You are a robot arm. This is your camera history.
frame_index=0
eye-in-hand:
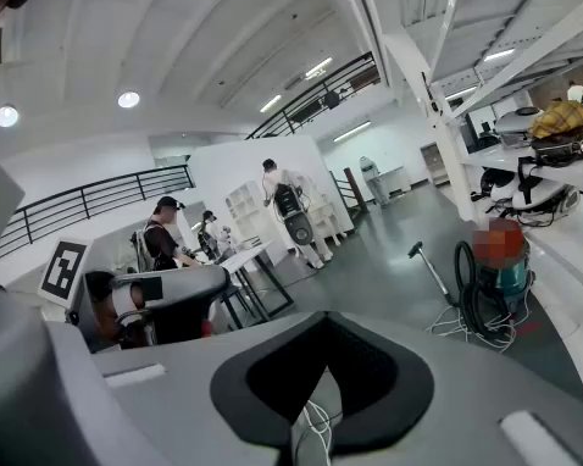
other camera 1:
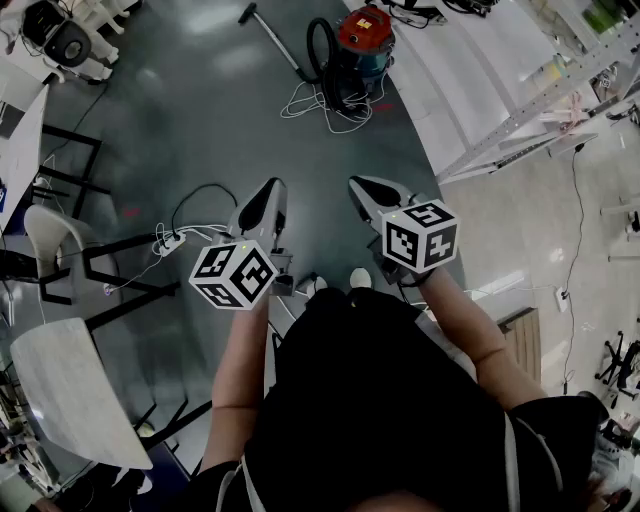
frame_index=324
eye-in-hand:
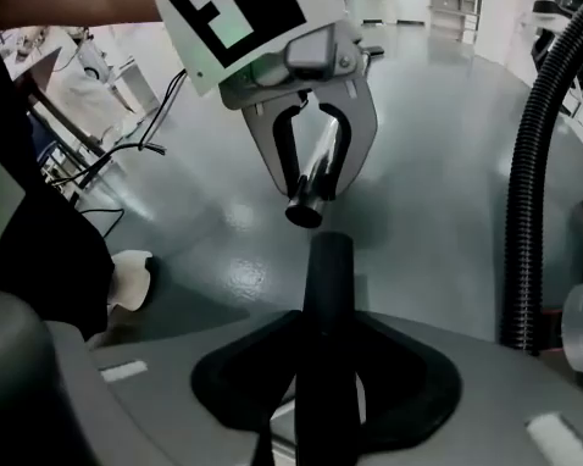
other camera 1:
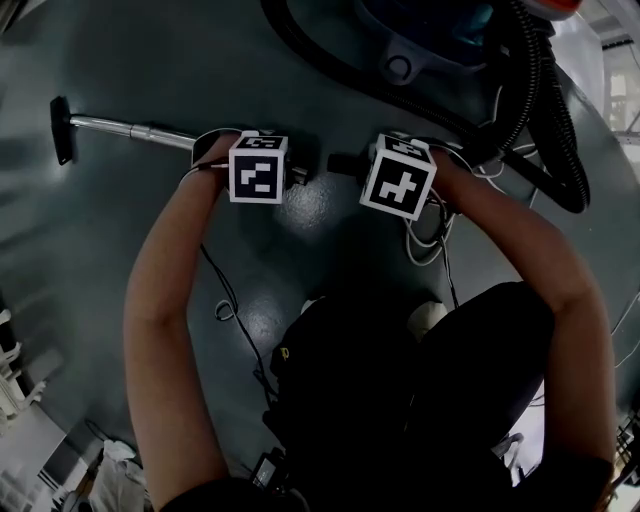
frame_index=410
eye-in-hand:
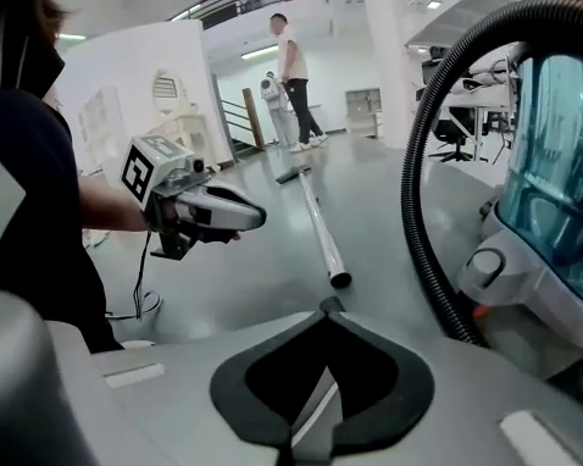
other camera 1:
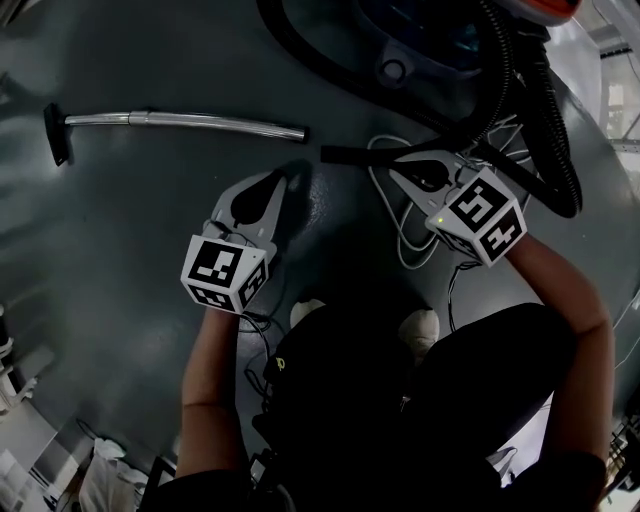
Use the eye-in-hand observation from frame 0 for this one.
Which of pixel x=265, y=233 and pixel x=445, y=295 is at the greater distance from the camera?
pixel x=265, y=233
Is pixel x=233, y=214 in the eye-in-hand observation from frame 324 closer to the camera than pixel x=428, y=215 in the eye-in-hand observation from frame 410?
yes
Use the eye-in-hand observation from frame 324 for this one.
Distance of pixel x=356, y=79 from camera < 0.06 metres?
no
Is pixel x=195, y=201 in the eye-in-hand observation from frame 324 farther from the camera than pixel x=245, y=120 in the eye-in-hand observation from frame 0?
no
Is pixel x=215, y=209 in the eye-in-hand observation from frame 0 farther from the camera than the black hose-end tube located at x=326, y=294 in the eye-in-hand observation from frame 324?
yes
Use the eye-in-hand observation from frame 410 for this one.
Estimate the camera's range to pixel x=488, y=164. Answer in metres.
0.85
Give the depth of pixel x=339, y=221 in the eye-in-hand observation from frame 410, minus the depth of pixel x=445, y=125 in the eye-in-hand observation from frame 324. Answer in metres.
0.25
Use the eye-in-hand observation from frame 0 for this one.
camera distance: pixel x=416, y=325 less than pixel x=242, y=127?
yes
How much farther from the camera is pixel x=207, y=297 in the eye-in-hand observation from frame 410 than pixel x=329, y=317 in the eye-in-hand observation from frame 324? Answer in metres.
0.28
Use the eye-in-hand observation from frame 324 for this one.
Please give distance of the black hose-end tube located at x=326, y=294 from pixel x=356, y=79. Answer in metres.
0.14
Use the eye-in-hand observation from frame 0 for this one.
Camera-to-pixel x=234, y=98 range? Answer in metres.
6.24
